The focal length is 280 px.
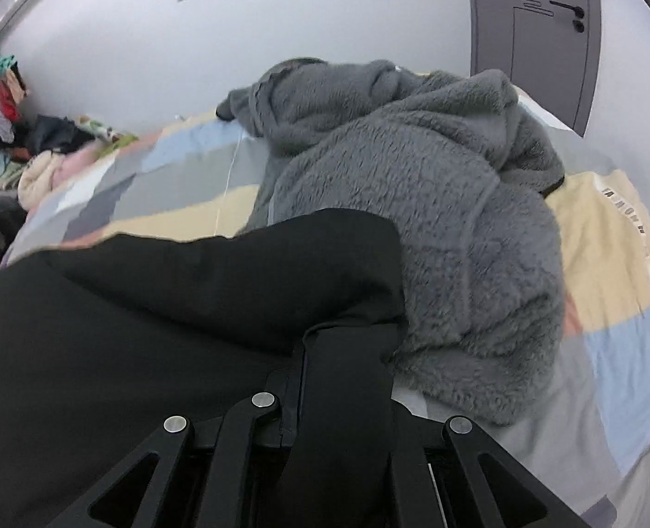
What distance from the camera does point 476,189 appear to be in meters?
0.171

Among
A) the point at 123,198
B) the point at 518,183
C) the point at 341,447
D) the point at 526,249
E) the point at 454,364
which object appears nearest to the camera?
the point at 341,447

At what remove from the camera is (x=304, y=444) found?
65mm

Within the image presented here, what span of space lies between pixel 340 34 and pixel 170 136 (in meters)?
1.155

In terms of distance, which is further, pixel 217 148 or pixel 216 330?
pixel 217 148

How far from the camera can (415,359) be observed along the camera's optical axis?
16.3cm

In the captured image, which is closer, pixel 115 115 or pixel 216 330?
pixel 216 330

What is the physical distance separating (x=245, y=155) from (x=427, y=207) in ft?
1.135

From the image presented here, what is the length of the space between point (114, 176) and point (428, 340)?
715 mm

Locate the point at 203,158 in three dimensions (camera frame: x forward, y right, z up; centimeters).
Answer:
(45.5, -21.8, 19.4)

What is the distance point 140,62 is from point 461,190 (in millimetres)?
1776

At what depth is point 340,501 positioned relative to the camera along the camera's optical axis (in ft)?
0.173

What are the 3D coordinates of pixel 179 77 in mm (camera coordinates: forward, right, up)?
(1173, -797, 1051)

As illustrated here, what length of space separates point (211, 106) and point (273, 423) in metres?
1.726

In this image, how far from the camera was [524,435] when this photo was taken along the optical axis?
0.455 feet

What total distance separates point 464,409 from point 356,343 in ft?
0.363

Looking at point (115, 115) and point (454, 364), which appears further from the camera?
point (115, 115)

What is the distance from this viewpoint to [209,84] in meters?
1.253

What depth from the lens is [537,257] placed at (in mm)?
128

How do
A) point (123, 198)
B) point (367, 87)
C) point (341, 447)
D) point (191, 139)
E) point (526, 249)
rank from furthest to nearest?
1. point (191, 139)
2. point (123, 198)
3. point (367, 87)
4. point (526, 249)
5. point (341, 447)

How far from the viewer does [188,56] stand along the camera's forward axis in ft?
3.575

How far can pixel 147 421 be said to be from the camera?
0.119m

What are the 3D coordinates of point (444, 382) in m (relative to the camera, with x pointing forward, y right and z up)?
(0.154, 0.075, -0.073)
